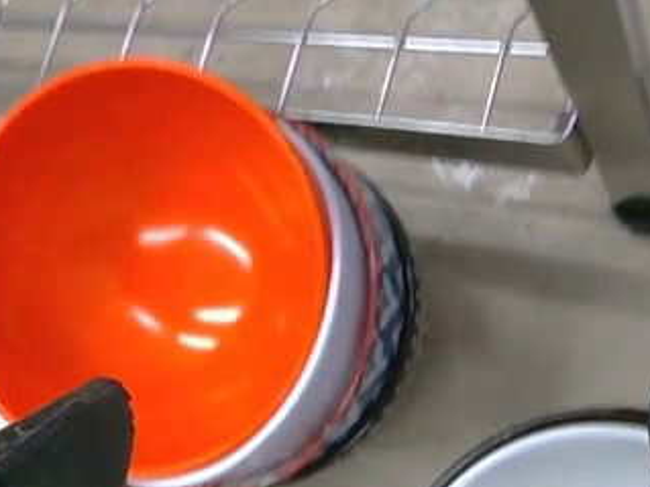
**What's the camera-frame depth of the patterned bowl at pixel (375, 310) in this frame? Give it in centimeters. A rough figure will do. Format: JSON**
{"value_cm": 24}

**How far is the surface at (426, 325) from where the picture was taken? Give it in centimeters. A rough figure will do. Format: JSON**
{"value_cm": 32}

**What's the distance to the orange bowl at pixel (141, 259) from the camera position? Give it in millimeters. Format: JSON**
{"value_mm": 273}

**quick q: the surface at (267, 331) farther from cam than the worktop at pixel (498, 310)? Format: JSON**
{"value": false}

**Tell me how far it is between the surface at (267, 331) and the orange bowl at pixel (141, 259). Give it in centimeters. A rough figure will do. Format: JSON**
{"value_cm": 5}

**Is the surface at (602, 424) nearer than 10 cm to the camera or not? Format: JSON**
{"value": false}

